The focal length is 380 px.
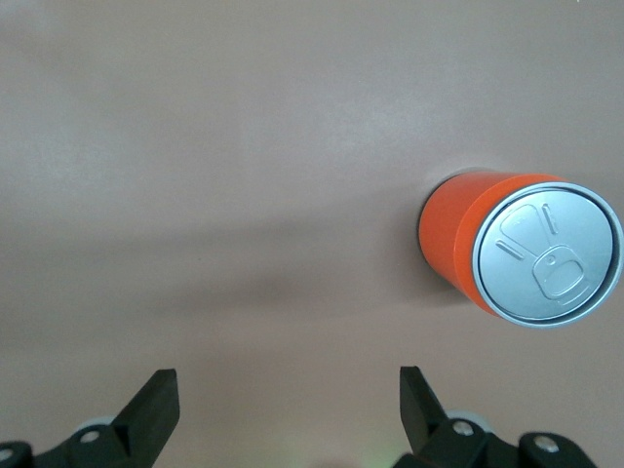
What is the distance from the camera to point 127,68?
0.568 meters

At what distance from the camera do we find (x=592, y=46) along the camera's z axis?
54.7 centimetres

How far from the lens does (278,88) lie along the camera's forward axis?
0.569 meters

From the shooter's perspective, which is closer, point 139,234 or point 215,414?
point 139,234

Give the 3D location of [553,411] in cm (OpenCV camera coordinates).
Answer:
(42.4, 31.4, 66.3)

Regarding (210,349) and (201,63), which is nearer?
(201,63)

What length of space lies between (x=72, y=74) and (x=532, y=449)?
70.7 centimetres

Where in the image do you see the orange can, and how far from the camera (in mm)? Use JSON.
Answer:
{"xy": [522, 251], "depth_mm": 410}

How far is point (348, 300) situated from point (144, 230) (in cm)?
35.6

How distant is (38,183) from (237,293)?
1.206 ft

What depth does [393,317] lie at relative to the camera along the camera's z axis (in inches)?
25.09

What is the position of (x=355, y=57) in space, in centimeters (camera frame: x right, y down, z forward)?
(6.1, -26.5, 55.8)

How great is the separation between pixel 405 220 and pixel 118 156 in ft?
1.533

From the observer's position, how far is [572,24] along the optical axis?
54.2 cm

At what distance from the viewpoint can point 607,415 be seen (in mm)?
661

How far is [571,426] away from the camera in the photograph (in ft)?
2.191

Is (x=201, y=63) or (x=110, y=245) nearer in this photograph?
(x=201, y=63)

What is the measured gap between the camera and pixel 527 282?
0.416m
